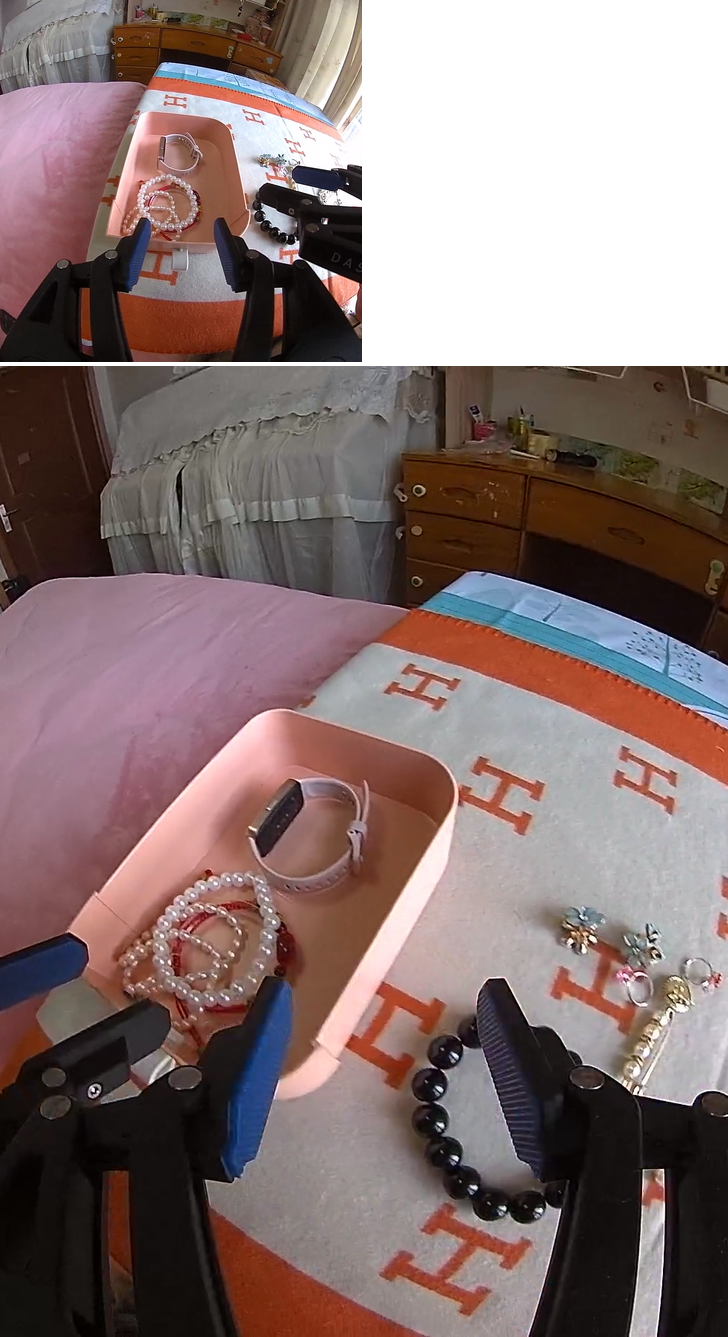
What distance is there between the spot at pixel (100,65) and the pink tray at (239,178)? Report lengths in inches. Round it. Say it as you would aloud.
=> Fifty-three inches
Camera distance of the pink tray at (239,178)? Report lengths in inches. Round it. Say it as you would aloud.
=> Seven inches
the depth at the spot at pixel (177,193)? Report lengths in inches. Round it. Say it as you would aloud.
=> Eight inches
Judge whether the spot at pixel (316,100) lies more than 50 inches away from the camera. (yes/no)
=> No
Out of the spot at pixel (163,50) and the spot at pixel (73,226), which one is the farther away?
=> The spot at pixel (163,50)
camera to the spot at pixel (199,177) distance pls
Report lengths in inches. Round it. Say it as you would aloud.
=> Nine inches
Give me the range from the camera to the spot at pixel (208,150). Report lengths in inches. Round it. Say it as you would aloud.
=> Ten inches
